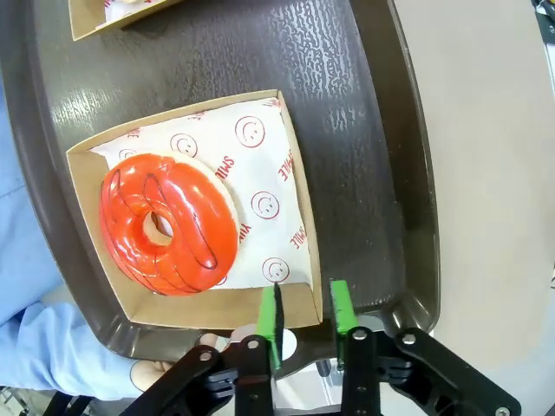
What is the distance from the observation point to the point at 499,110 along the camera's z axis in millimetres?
325

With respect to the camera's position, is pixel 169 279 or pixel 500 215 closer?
pixel 169 279

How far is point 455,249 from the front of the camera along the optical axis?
40.3cm

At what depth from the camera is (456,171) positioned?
36.6 centimetres

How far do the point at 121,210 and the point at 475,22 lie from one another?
0.438 meters

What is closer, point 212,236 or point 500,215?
point 212,236

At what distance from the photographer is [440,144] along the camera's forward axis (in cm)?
35.9

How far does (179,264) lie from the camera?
161 mm

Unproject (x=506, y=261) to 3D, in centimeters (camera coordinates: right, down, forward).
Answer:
(35.9, 7.6, 39.3)

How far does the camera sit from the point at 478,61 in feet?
1.016

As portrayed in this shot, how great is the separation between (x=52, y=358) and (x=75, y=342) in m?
0.060

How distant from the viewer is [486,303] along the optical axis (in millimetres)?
423

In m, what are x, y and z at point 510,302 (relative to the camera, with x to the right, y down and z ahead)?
(0.399, 0.153, 0.415)

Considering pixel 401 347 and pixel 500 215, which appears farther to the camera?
pixel 500 215

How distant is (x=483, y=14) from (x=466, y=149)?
0.189 meters

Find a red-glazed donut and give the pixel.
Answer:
[169, 224]

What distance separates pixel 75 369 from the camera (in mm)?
287

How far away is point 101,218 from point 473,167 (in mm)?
420
